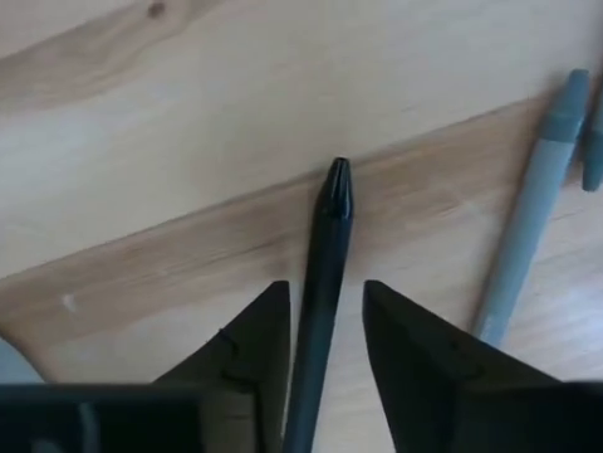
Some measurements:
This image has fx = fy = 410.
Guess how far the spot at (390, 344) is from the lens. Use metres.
about 0.084m

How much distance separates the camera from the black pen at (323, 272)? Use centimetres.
about 10.9cm

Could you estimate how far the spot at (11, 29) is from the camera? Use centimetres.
about 8.4cm

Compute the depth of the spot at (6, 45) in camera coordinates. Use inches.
about 3.4in

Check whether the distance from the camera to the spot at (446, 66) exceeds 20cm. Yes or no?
no

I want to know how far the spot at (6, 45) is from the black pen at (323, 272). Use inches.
about 3.5in

